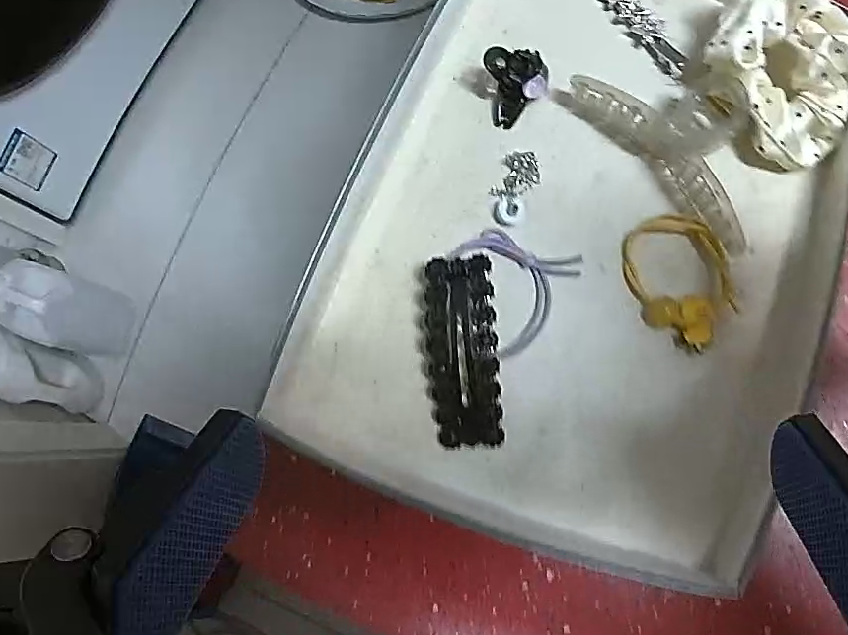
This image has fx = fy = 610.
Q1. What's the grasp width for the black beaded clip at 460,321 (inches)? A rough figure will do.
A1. roughly 1 in

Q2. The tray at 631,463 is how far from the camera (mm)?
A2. roughly 249 mm

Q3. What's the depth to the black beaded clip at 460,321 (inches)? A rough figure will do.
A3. roughly 10 in

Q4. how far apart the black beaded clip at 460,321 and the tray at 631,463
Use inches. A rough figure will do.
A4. roughly 4 in

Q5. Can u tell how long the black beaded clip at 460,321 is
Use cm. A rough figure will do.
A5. roughly 8 cm

